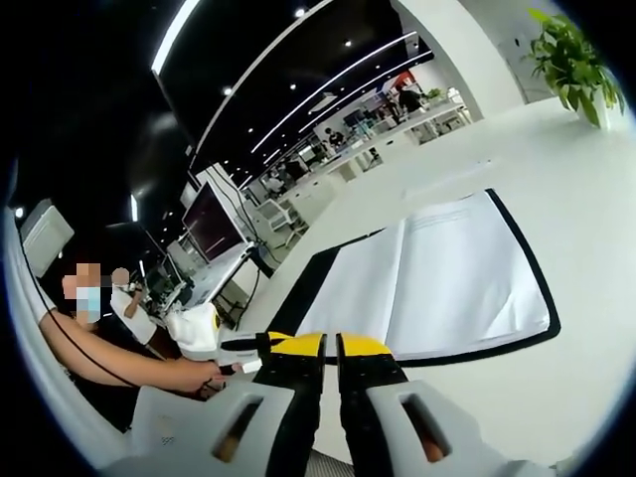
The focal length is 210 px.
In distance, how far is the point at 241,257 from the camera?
0.568 metres

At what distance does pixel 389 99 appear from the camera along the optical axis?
3999 mm

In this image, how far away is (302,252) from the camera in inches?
26.92

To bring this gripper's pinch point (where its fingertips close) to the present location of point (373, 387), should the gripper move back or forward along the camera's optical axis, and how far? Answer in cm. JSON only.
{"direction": "back", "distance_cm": 6.8}

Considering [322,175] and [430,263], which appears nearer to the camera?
[430,263]

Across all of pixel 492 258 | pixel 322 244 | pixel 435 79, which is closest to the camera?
pixel 492 258

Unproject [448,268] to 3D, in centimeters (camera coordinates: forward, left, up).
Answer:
(23.9, -15.7, -3.4)

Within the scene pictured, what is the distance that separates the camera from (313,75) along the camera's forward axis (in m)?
3.463

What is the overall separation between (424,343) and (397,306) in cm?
7.3

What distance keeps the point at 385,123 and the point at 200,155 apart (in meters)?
4.129

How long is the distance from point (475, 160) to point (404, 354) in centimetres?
53.8

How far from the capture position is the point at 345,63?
349.3 centimetres

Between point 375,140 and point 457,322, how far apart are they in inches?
111.80

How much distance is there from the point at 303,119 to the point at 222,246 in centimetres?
562.6

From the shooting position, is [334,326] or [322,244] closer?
[334,326]

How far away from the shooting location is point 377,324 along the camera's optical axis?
9.82 inches

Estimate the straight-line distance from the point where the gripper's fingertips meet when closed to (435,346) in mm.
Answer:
121

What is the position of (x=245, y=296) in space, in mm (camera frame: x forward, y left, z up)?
(1995, 833, -552)

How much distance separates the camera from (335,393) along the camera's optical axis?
0.204 m

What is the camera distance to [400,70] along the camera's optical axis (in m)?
4.418

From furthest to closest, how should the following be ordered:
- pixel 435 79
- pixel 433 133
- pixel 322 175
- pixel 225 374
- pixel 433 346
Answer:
1. pixel 435 79
2. pixel 433 133
3. pixel 322 175
4. pixel 225 374
5. pixel 433 346

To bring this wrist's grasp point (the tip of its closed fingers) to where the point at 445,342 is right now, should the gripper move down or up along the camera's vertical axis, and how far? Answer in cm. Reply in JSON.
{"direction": "down", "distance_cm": 3.6}

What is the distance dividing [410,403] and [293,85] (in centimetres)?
494.5

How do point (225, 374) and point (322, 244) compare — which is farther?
point (322, 244)

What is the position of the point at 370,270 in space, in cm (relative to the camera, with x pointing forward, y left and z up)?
(36.3, -7.6, -4.9)

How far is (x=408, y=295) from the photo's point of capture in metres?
0.251

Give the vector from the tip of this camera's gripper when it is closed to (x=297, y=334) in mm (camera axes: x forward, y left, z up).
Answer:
(218, 56, -100)
